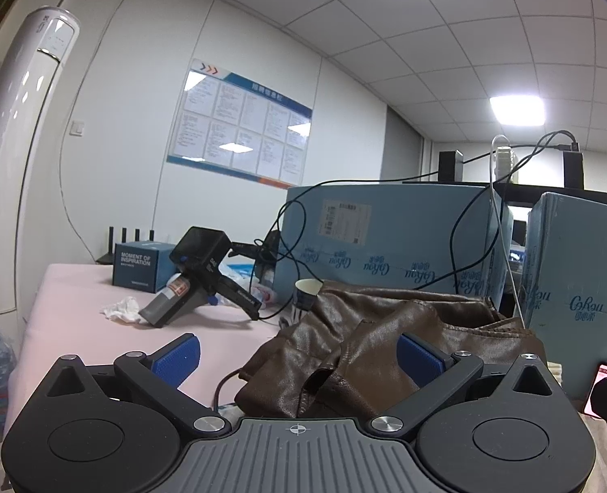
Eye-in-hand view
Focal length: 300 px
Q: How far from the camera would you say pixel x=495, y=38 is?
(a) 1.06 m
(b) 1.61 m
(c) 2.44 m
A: b
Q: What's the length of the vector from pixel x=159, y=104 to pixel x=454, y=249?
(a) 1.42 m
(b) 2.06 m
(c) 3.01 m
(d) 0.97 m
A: b
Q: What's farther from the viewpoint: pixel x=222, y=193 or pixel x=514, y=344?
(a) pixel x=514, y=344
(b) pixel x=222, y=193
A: b
